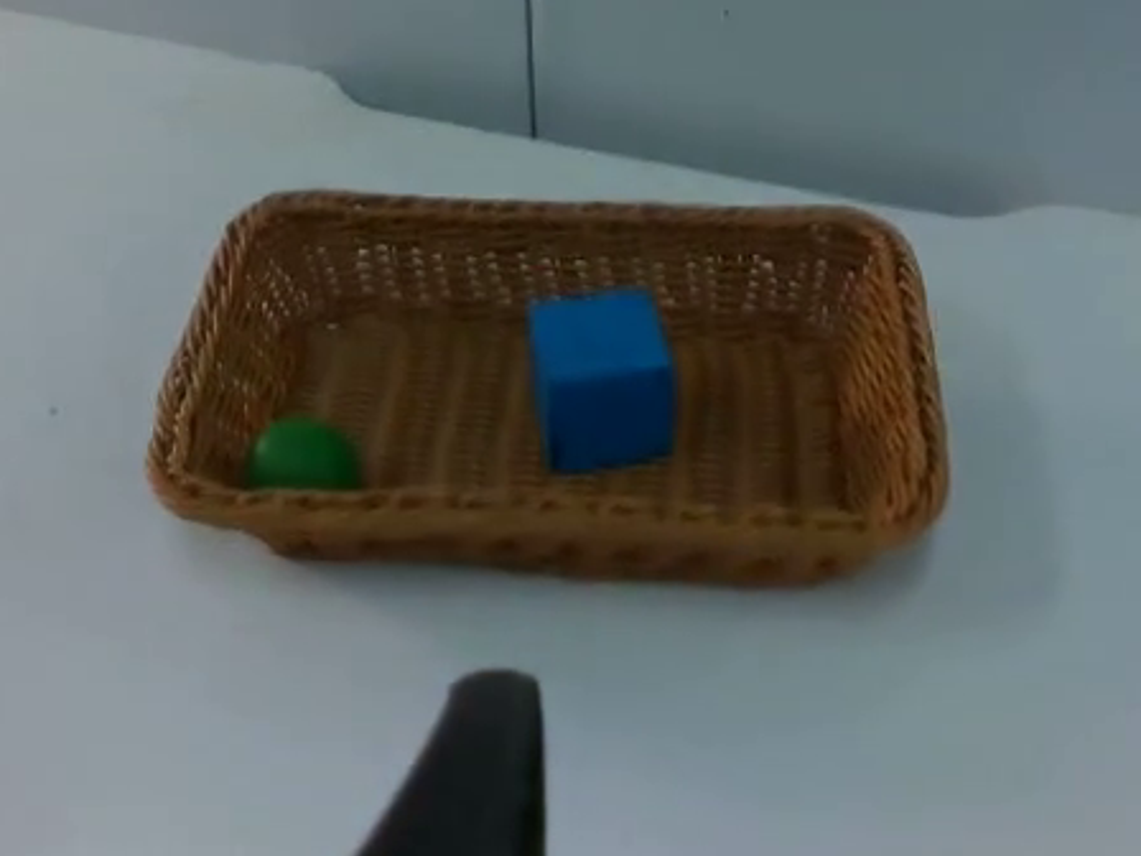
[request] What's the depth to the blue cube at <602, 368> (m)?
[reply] 0.587 m.
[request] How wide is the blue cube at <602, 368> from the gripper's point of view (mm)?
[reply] 51 mm.
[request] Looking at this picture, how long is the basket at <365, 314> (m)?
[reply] 0.296 m.
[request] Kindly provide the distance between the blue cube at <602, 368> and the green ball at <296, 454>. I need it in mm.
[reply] 119 mm.
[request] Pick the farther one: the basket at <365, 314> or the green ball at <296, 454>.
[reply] The basket.
